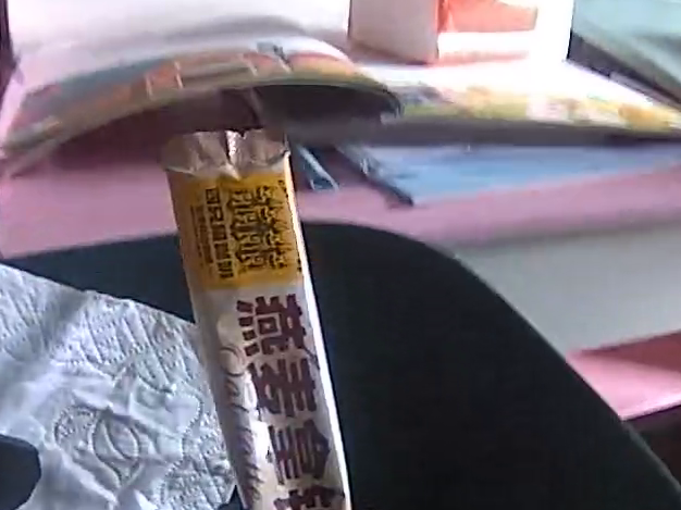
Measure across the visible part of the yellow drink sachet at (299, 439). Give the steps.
True span ≈ 1.8 cm
Endpoints: (229, 454), (340, 432)
Span in the image = √((340 − 229)² + (454 − 432)²) = 113 px
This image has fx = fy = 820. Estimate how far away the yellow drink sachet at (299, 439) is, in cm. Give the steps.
Depth = focal length × true span / span in the image = 820 × 1.8 / 113 = 13.1 cm
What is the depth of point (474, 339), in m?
0.269
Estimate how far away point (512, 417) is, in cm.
25.4
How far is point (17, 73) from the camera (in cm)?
47.5
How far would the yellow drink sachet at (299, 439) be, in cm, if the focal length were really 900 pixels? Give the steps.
Depth = focal length × true span / span in the image = 900 × 1.8 / 113 = 14.3 cm
